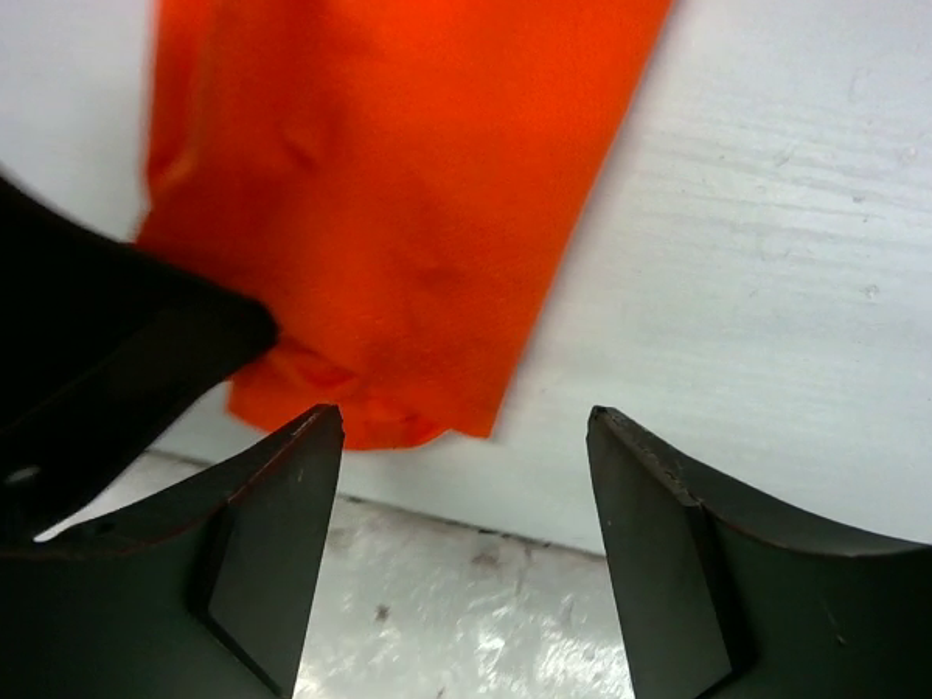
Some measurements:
Q: Quick one: fingertip distance to the orange cloth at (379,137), in mm?
A: approximately 73 mm
